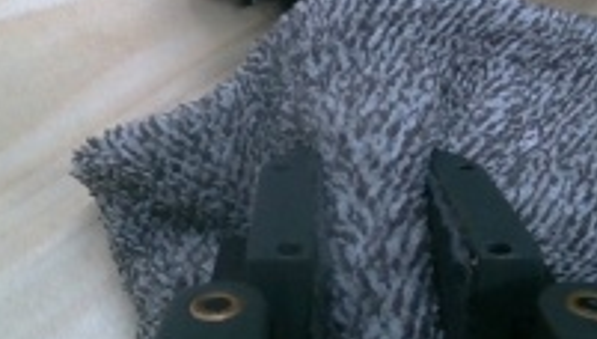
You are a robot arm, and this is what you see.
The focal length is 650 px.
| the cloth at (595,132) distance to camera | 10 centimetres |
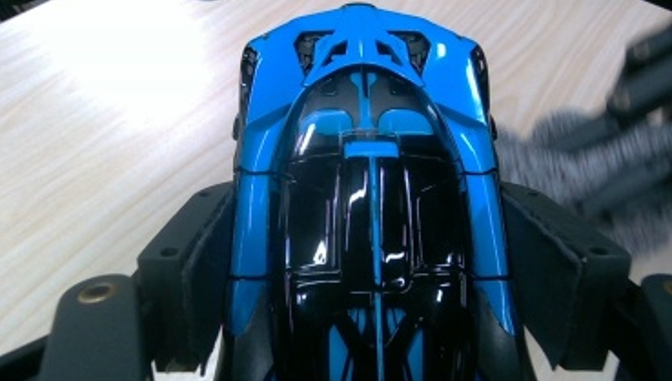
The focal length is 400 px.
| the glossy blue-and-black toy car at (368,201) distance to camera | 8 centimetres |
